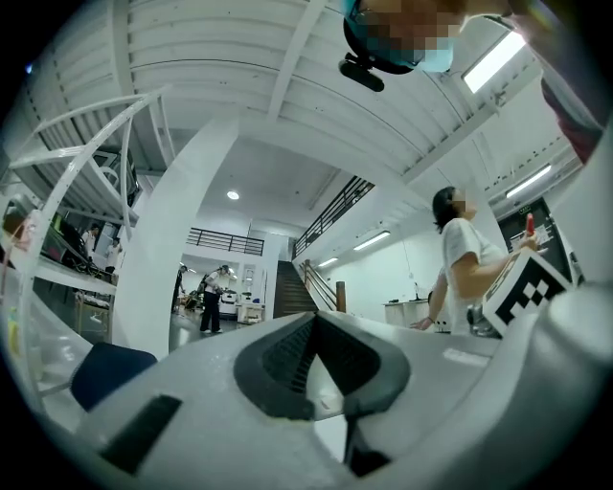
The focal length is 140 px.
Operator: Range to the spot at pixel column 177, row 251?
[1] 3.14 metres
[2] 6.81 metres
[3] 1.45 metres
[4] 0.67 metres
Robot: [4]
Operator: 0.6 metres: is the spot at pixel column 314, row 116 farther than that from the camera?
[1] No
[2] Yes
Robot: [2]
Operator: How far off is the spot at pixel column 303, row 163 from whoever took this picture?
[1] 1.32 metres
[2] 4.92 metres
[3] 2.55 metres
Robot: [2]
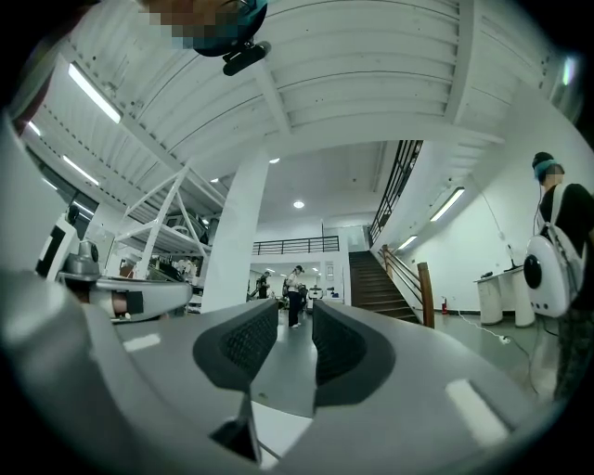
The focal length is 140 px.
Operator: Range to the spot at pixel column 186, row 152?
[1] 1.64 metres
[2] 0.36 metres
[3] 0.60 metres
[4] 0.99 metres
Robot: [1]
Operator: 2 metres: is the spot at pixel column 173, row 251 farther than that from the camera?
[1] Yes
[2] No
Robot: [2]
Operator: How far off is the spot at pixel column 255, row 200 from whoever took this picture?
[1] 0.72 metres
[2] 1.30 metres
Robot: [2]
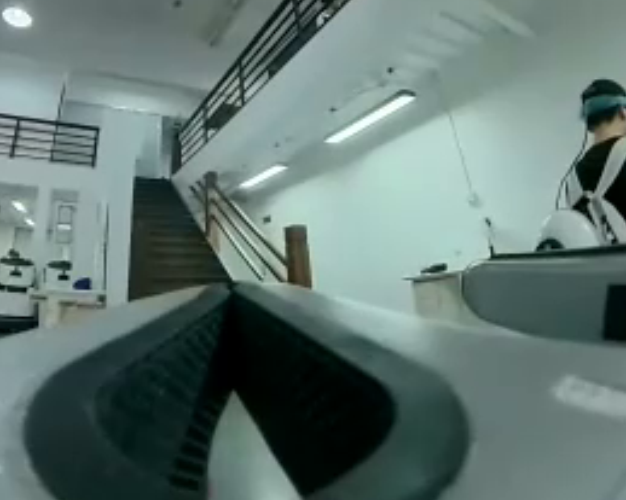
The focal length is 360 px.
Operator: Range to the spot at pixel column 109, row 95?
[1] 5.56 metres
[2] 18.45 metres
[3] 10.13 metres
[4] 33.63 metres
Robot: [1]
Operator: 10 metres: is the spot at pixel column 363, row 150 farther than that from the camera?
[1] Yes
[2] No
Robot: [2]
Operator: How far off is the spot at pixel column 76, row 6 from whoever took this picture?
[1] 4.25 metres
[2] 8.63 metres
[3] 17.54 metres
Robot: [1]
